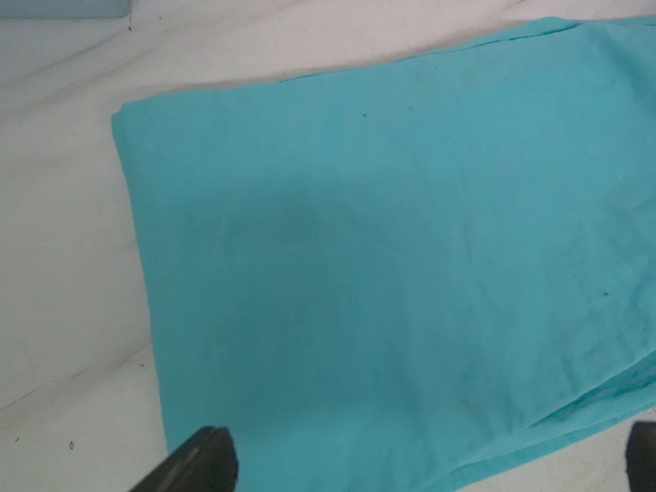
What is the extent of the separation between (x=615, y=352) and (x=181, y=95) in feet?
0.97

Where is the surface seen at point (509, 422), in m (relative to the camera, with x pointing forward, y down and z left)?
(0.217, 0.087, -0.097)

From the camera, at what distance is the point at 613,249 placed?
22.3 cm

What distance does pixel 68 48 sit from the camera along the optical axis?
0.982 feet

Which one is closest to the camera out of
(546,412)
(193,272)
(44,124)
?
(546,412)

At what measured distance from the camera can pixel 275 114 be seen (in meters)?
0.27

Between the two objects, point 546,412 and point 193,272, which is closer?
point 546,412

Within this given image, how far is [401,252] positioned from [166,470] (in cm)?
17.2

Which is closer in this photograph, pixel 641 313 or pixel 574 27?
pixel 641 313

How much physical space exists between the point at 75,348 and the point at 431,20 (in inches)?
11.71

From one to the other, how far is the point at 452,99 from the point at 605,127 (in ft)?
0.34

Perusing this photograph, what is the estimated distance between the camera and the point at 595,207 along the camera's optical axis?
23.1 centimetres

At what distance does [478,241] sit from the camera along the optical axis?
0.23m

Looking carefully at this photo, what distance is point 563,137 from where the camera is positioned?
0.25m

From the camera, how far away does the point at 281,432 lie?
0.23 metres

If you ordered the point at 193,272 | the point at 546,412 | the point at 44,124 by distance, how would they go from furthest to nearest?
the point at 44,124 → the point at 193,272 → the point at 546,412

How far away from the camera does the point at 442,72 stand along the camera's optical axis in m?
0.27

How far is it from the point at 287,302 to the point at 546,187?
166mm

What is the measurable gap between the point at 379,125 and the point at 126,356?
18.4 centimetres

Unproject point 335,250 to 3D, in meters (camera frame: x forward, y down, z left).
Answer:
(0.250, 0.002, -0.007)

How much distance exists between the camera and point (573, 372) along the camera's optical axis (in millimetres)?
215

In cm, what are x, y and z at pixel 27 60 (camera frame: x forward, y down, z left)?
(29.7, -11.0, 18.1)

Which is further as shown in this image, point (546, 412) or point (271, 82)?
point (271, 82)
